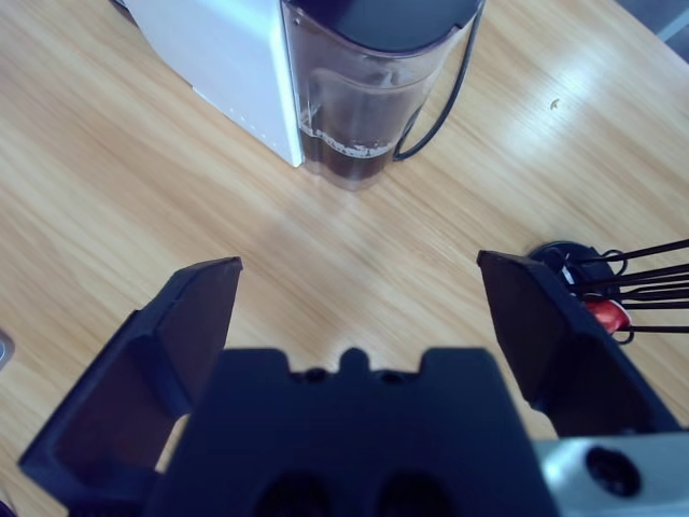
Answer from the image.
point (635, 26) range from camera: 37.1cm
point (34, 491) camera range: 24.4cm
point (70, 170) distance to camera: 28.0cm
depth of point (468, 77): 33.5cm
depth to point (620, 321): 23.8cm
